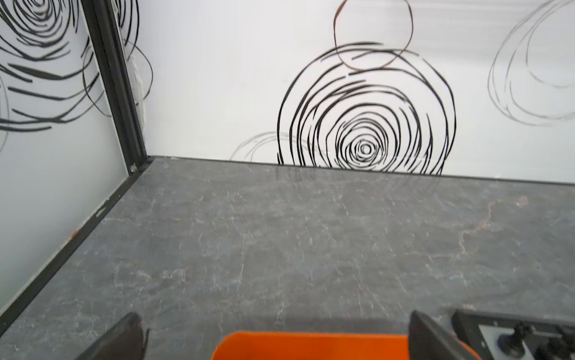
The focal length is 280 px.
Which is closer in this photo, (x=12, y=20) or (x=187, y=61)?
(x=12, y=20)

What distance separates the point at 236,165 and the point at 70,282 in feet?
0.897

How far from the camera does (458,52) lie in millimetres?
447

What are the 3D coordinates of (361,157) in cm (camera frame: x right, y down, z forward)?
(13.8, -4.1, 54.0)

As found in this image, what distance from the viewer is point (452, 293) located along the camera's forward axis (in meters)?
0.313

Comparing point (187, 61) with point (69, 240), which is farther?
point (187, 61)

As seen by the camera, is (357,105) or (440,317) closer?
(440,317)

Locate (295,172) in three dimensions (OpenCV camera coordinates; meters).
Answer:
(0.012, -0.013, 0.486)

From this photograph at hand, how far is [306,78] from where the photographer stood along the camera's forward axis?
480 mm

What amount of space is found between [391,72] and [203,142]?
356mm

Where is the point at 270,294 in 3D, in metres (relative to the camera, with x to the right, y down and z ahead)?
(-0.019, 0.109, 0.301)

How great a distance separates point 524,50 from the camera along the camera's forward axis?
439mm

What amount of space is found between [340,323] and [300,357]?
0.220 ft

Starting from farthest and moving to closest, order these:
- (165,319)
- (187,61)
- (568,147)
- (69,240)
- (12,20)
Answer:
(568,147) > (187,61) > (69,240) > (12,20) > (165,319)

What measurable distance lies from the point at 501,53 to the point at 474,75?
4.4cm

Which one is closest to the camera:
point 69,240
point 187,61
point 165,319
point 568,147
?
point 165,319

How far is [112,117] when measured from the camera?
1.572ft

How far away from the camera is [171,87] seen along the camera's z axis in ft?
1.634

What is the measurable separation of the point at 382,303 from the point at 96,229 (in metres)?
0.350

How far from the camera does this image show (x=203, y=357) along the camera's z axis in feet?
0.815

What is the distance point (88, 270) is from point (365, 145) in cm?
45.1

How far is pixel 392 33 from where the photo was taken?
43.9cm

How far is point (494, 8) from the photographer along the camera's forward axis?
41.4cm
